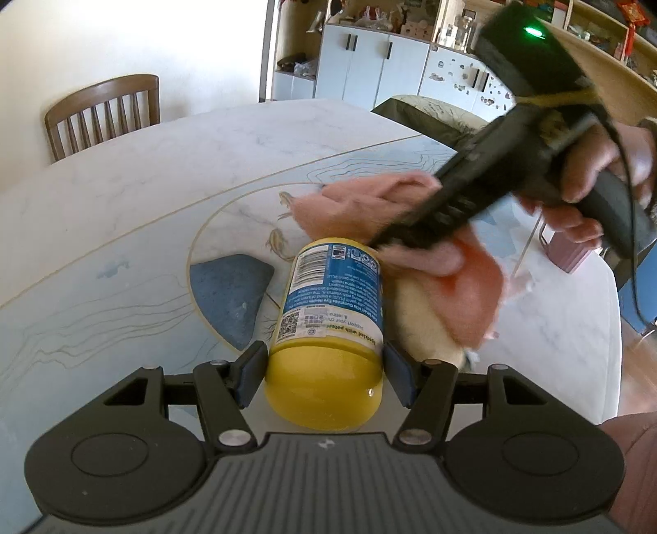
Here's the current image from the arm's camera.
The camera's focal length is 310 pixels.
> Pixel (137,197) is how far from the camera? In m, please.
0.306
> Taking 0.1 metres as the threshold, is the container at (333,304) beyond it from the camera? If it isn't there, say "none".
yes
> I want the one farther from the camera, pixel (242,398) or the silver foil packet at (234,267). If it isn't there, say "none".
none
> Where in the image can you see the table? If it isn't there, say "none".
(230,300)
> Camera distance of pixel (408,427)? In m, please.
0.064
